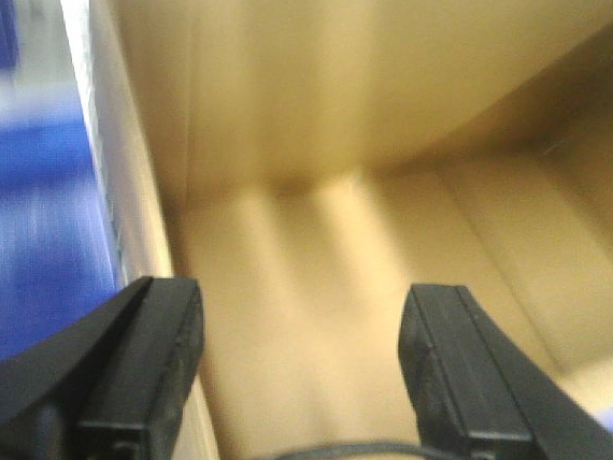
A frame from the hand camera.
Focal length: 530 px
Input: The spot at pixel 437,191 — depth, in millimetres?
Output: About 491 mm.
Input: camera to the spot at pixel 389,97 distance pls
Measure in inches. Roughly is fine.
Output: About 15 in.
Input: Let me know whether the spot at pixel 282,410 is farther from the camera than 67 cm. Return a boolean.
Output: False
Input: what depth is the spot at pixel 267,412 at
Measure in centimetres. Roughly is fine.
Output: About 36 cm.
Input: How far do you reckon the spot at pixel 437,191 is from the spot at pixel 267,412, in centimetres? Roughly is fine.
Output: About 25 cm.
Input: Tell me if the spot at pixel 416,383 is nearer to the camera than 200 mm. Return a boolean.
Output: True
